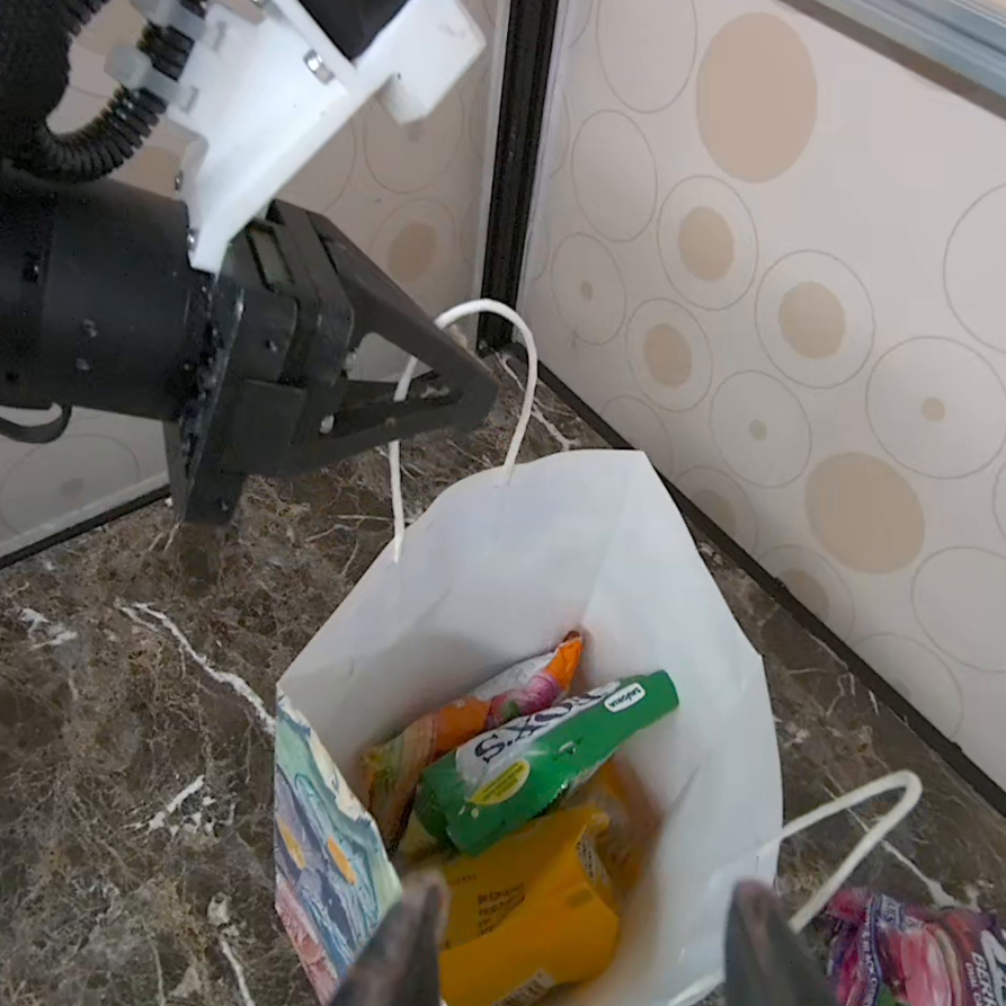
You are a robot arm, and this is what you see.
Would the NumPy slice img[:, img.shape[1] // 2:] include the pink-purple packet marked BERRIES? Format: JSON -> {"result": "yes"}
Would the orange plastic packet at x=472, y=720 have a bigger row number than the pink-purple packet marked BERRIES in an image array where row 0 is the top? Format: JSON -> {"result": "no"}
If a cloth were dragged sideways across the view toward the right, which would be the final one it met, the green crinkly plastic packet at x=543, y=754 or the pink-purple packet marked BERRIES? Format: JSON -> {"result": "the pink-purple packet marked BERRIES"}
